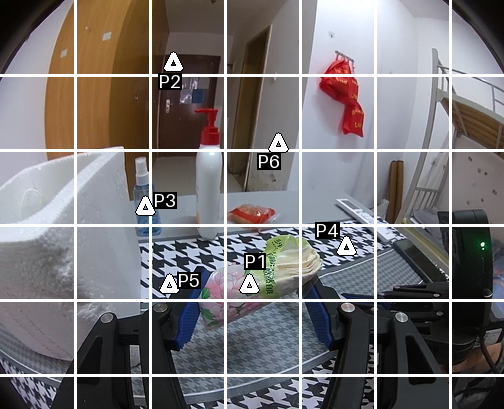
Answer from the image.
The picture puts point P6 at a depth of 1486 millimetres.
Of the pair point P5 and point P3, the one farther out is point P3.
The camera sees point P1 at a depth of 92 millimetres.
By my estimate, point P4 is 341 millimetres from the camera.
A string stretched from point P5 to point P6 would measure 1481 millimetres.
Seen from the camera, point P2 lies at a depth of 2380 millimetres.
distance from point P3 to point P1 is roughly 250 millimetres
